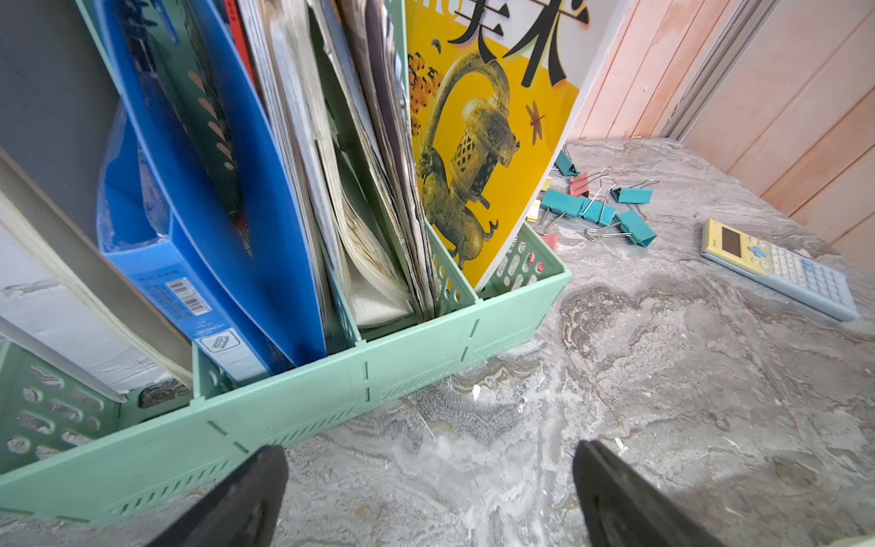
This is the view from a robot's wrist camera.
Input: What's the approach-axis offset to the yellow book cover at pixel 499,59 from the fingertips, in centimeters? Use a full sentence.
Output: Moving straight along its axis, the tool tip reaches the level of the yellow book cover at pixel 499,59 after 18.9 centimeters.
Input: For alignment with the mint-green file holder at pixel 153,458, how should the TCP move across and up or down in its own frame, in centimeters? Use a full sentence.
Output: It's 13.7 centimeters left and 5.4 centimeters down in the gripper's frame.
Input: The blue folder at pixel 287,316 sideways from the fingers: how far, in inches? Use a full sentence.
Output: To line the gripper up with the blue folder at pixel 287,316, it needs to move 3.2 inches left.
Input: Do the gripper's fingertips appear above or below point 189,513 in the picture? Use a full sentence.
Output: The gripper's fingertips appear above point 189,513 in the picture.
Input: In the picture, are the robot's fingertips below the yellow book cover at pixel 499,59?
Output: Yes.
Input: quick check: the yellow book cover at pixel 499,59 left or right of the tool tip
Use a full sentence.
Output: The lateral correction needed for the yellow book cover at pixel 499,59 is to the right.
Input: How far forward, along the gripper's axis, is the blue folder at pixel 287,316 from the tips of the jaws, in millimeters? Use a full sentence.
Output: Looking down the gripper's axis, the fingertips are behind the blue folder at pixel 287,316 by 85 millimeters.
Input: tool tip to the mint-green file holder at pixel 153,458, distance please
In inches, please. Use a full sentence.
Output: The distance from the fingertips to the mint-green file holder at pixel 153,458 is 6.0 inches.
